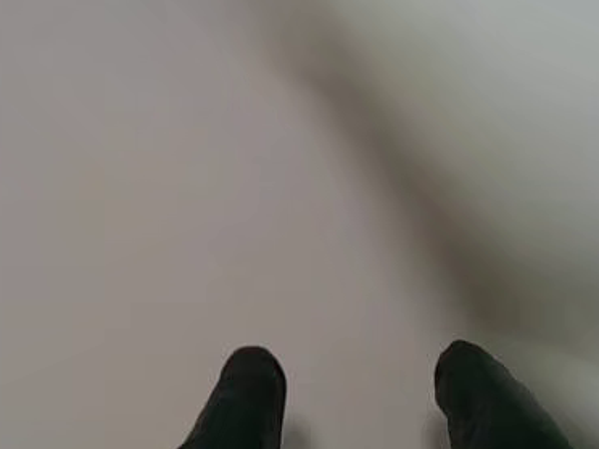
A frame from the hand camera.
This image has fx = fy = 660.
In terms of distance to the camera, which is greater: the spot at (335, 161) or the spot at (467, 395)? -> the spot at (335, 161)
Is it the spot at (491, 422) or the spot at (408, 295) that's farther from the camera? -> the spot at (408, 295)
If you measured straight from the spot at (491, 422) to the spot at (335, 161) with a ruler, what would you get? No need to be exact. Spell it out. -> fourteen centimetres
